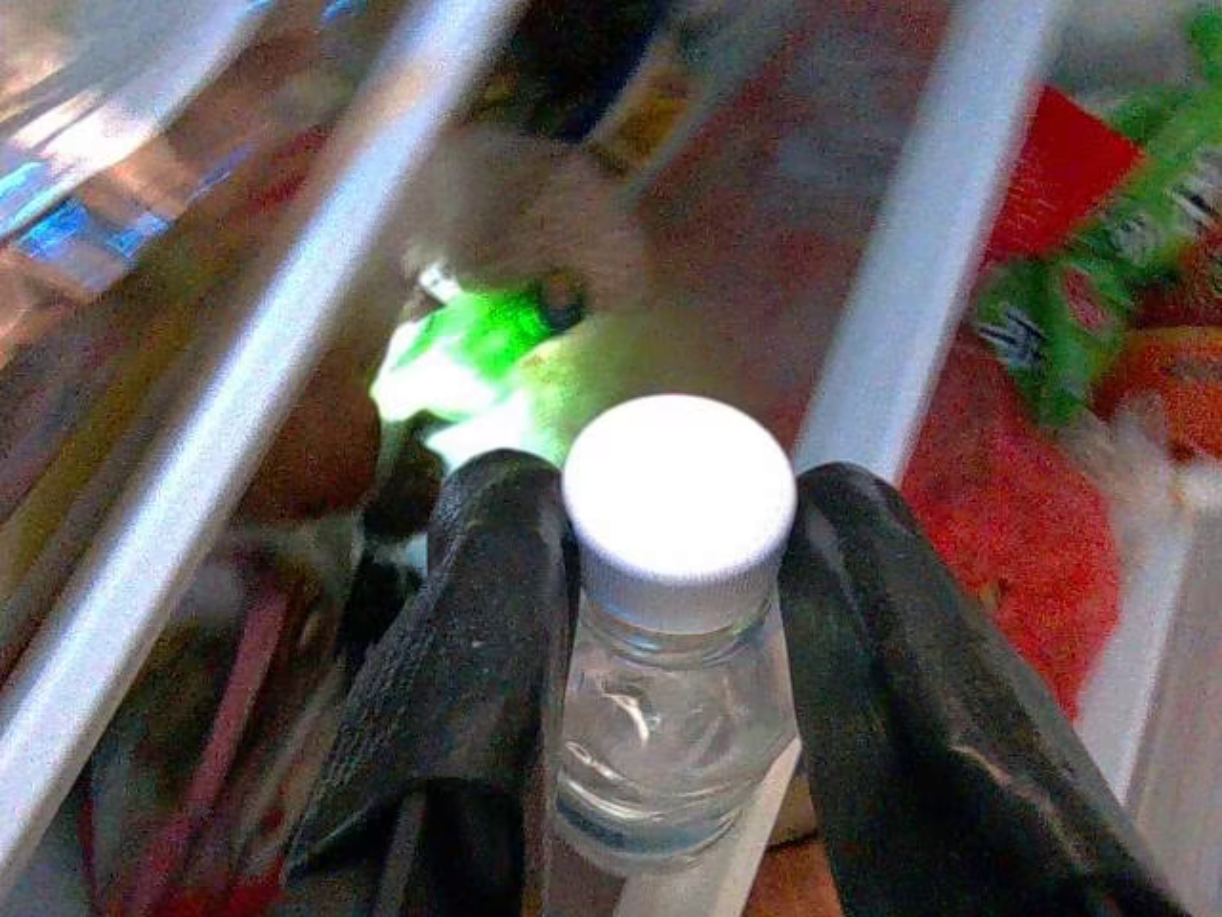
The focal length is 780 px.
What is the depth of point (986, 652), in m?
0.064
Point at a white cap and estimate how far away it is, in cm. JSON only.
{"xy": [680, 495], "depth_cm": 9.1}
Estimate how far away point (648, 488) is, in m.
0.092
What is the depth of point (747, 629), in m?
0.098
